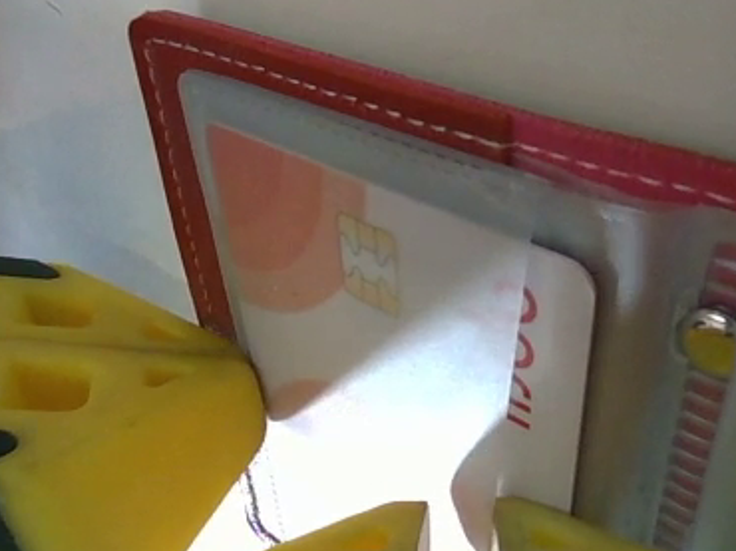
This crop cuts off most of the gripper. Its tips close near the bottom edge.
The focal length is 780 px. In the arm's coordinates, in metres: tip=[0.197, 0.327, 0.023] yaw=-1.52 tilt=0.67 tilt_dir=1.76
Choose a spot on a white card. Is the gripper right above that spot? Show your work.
White card: at (394, 321)
Where the gripper would land: (474, 522)
Error right in the image ~ -0.011 m
Error up in the image ~ 0.027 m
Image right, in the arm's axes = (cos(yaw), sin(yaw)) = (cos(-1.52), sin(-1.52)) = (0.051, -0.999)
Image up, in the arm's axes = (-sin(yaw), cos(yaw)) = (0.999, 0.051)
Move = error right * image right + error up * image up = -0.011 * (0.051, -0.999) + 0.027 * (0.999, 0.051) = (0.026, 0.012) m
Target = tip + move = (0.197, 0.327) + (0.026, 0.012) = (0.223, 0.339) m
Length of the move = sqrt(0.026**2 + 0.012**2) = 0.029 m
Lined up (within 0.02 m)? 0.029 >= 0.02, so no
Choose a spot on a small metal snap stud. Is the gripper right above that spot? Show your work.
Small metal snap stud: at (711, 345)
Where the gripper would land: (474, 522)
Error right in the image ~ 0.023 m
Error up in the image ~ 0.038 m
Image right, in the arm's axes = (cos(yaw), sin(yaw)) = (cos(-1.52), sin(-1.52)) = (0.051, -0.999)
Image up, in the arm's axes = (-sin(yaw), cos(yaw)) = (0.999, 0.051)
Move = error right * image right + error up * image up = 0.023 * (0.051, -0.999) + 0.038 * (0.999, 0.051) = (0.039, -0.021) m
Target = tip + move = (0.197, 0.327) + (0.039, -0.021) = (0.236, 0.306) m
Length of the move = sqrt(0.039**2 + (-0.021)**2) = 0.044 m
Lined up (within 0.02 m)? 0.044 >= 0.02, so no
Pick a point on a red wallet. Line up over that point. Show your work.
Red wallet: at (671, 170)
Where the gripper would land: (474, 522)
Error right in the image ~ 0.017 m
Error up in the image ~ 0.051 m
Image right, in the arm's axes = (cos(yaw), sin(yaw)) = (cos(-1.52), sin(-1.52)) = (0.051, -0.999)
Image up, in the arm's axes = (-sin(yaw), cos(yaw)) = (0.999, 0.051)
Move = error right * image right + error up * image up = 0.017 * (0.051, -0.999) + 0.051 * (0.999, 0.051) = (0.052, -0.014) m
Target = tip + move = (0.197, 0.327) + (0.052, -0.014) = (0.249, 0.313) m
Length of the move = sqrt(0.052**2 + (-0.014)**2) = 0.054 m
Lined up before moving (within 0.02 m)? 0.054 >= 0.02, so no
